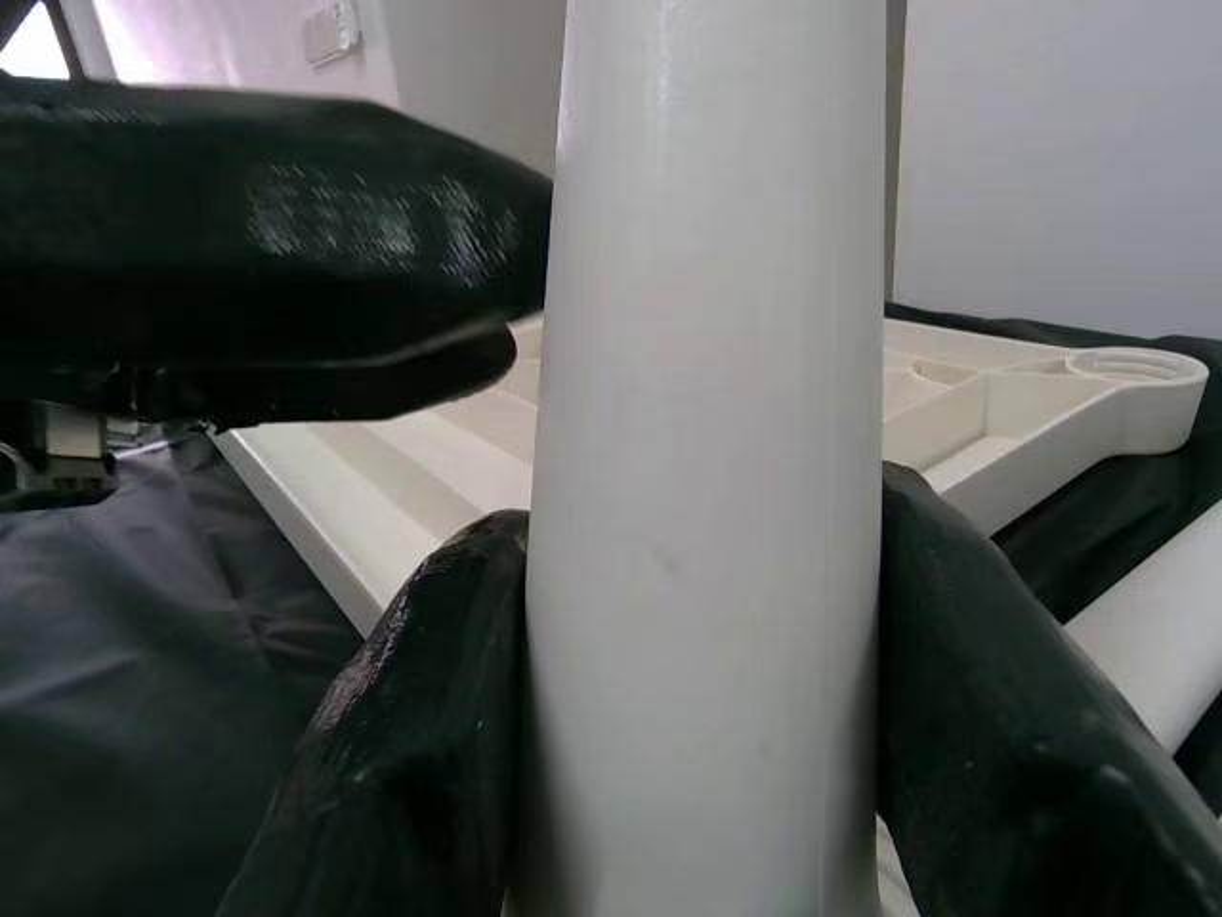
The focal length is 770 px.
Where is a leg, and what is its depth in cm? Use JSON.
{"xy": [709, 476], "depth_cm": 6.7}
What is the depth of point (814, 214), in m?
0.071
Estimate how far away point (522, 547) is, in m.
0.077
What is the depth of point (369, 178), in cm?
7.2
